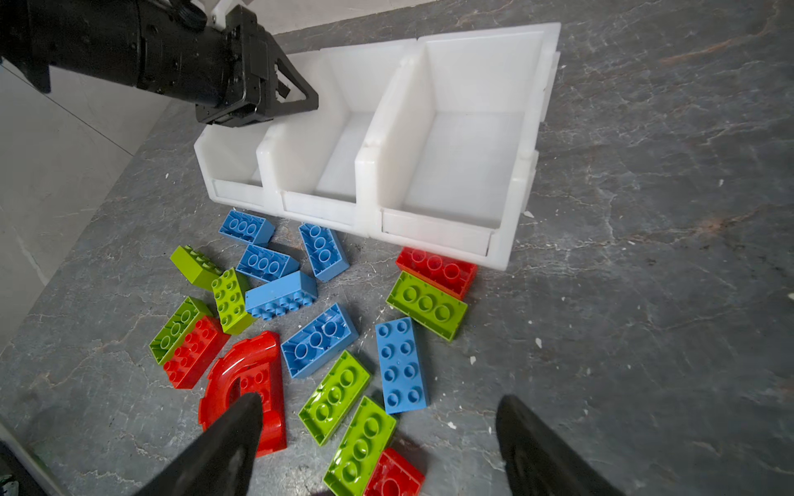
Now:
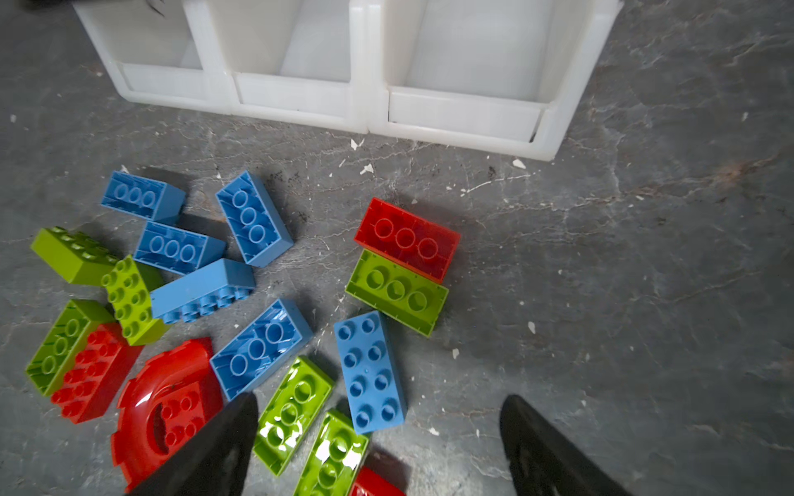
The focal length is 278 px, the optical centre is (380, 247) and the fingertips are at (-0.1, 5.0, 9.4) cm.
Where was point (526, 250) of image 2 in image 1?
[534, 280]
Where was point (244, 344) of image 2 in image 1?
[306, 336]
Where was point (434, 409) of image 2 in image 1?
[453, 406]
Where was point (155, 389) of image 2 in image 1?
[237, 367]
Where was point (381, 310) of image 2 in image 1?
[413, 317]
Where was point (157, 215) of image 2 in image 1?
[256, 241]
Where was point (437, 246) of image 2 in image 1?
[459, 269]
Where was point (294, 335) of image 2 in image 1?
[345, 332]
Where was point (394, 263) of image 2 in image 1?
[425, 282]
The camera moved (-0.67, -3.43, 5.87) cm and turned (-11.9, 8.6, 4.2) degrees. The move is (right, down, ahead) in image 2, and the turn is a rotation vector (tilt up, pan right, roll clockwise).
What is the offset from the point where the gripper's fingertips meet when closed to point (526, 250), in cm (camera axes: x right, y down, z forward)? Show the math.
In image 1: (534, 280)
Lens distortion: small
Without the rotation = (534, 280) rotated by (11.9, -8.6, -4.2) degrees = (483, 213)
Shift in x = 483 - 526 = -43 px
Pixels from centre = 483 - 380 = 103 px
Depth = (focal length · move right - pixels from centre · move ahead) / shift = (278 · (-0.67) - 103 · 5.87) / (-43) = (-186.26 - 604.61) / (-43) = -790.87 / (-43) = 18.4 cm
Right of the camera = (x - centre x) · depth / focal length = (526 - 380) · 18.4 / 278 = 9.7 cm
Down from the camera = (y - centre y) · depth / focal length = (250 - 247) · 18.4 / 278 = 0.2 cm
From the fingertips = (right, down, depth) - fingertips = (9.7, 0.2, 18.4) - (-0.1, 5.0, 9.4) = (9.8, -4.8, 9.0) cm
Between the fingers? no
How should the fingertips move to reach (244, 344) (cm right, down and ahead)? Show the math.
In image 1: (306, 336)
Lens distortion: small
Without the rotation = (306, 336) rotated by (11.9, -8.6, -4.2) degrees = (268, 285)
Shift in y = 285 - 344 = -59 px
Pixels from centre = 285 - 247 = 38 px
Depth = (focal length · move down - pixels from centre · move ahead) / shift = (278 · (-3.43) - 38 · 5.87) / (-59) = (-953.54 - 223.06) / (-59) = -1176.6 / (-59) = 19.9 cm
Right of the camera ≈ -9.7 cm
Down from the camera ≈ 6.5 cm
From the fingertips = (right, down, depth) - fingertips = (-9.7, 6.5, 19.9) - (-0.1, 5.0, 9.4) = (-9.6, 1.5, 10.5) cm
Between the fingers? no
